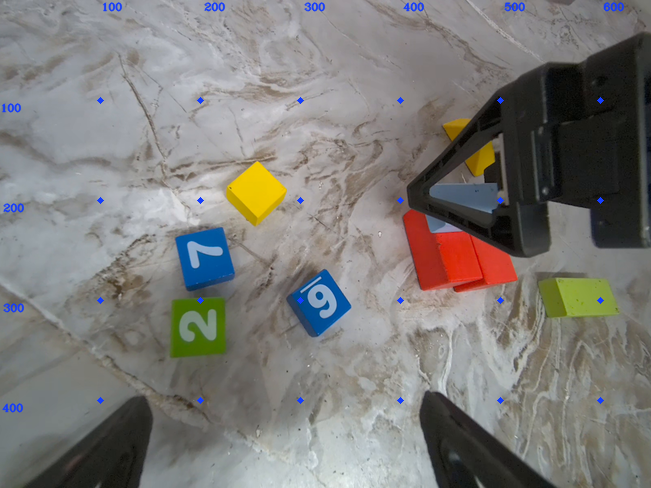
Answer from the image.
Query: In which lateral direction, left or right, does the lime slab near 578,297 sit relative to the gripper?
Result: right
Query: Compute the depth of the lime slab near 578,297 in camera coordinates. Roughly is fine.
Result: ~9 inches
